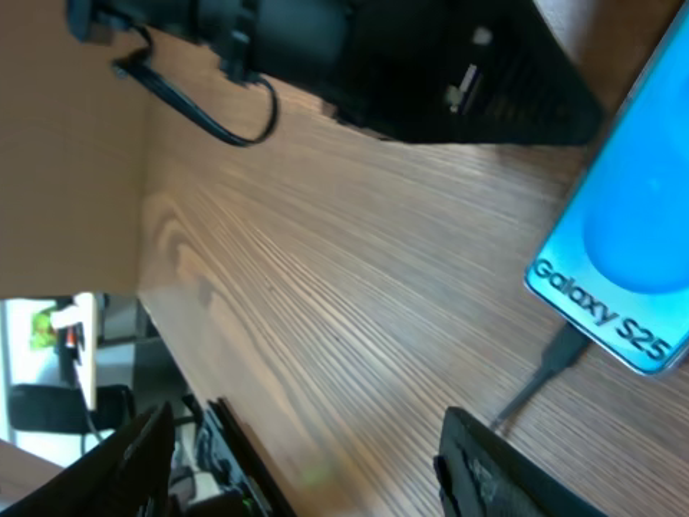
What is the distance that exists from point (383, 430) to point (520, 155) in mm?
204

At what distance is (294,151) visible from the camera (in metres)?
0.399

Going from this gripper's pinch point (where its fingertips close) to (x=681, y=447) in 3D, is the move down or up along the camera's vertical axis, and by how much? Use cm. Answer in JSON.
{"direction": "down", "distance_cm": 4.0}

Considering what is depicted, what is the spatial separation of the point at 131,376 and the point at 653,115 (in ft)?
8.880

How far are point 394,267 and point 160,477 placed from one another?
0.791ft

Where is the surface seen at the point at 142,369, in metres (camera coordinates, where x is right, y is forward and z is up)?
(-1.116, 2.488, -0.616)

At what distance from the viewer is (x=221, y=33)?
0.163 metres

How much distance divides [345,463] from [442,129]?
0.955ft

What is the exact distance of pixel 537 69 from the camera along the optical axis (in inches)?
6.61

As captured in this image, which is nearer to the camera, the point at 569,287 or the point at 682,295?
the point at 682,295

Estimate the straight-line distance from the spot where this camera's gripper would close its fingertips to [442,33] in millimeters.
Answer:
127

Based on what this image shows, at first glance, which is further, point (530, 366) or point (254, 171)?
point (254, 171)

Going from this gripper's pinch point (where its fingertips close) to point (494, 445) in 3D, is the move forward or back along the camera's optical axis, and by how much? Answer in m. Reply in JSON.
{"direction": "back", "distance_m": 0.018}

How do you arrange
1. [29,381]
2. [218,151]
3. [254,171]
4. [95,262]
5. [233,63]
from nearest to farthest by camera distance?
1. [233,63]
2. [254,171]
3. [218,151]
4. [95,262]
5. [29,381]

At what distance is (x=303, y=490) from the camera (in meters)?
0.424

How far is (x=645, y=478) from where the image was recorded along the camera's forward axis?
0.205 meters

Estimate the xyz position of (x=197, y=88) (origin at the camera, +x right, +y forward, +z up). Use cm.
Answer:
(-18.2, 55.9, 21.0)

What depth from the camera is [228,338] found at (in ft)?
1.736

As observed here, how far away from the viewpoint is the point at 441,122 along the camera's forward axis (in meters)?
0.166

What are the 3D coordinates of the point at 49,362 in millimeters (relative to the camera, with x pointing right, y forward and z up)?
(-1553, 2321, -549)

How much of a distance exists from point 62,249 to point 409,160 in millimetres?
671

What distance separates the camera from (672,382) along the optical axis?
0.642 feet

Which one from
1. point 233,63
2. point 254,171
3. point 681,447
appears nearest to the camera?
point 233,63

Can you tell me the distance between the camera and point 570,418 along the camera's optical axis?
0.749ft

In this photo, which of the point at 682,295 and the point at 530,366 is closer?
the point at 682,295

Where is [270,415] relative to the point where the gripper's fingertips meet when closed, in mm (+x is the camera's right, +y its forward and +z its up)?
(-67, 367, -123)

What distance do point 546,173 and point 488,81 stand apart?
0.078 m
